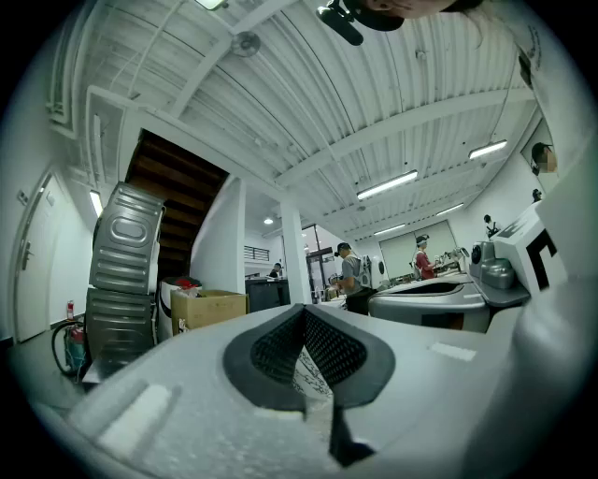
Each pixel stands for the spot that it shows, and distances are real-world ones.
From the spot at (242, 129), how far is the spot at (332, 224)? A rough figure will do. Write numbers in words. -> Three hundred twenty-seven centimetres.
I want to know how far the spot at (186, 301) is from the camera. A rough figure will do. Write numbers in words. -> Seventy-four centimetres.
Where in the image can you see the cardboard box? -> (207, 307)
